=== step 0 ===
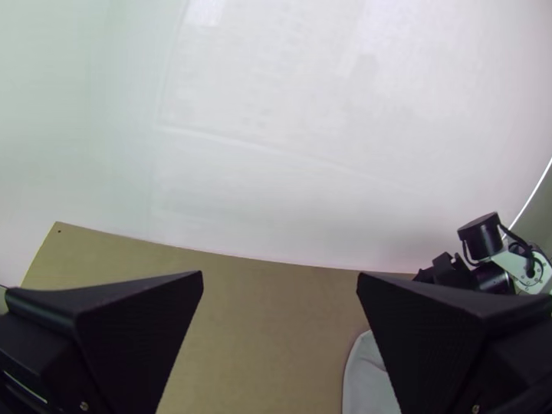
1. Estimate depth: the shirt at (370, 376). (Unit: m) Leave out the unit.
0.380
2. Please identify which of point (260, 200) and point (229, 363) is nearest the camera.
point (229, 363)
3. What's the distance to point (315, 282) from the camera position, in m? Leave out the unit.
0.548
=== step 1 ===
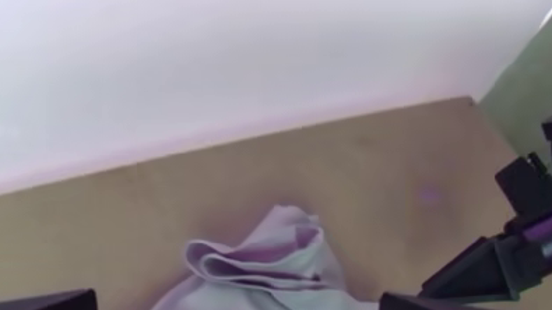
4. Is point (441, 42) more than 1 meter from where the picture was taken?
no
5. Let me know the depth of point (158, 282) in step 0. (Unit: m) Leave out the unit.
0.074
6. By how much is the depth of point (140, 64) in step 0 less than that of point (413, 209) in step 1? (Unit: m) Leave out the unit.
0.260
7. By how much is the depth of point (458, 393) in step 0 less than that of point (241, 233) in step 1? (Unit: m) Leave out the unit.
0.427
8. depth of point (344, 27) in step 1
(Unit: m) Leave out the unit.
0.527
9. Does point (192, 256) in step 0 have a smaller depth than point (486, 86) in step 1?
yes
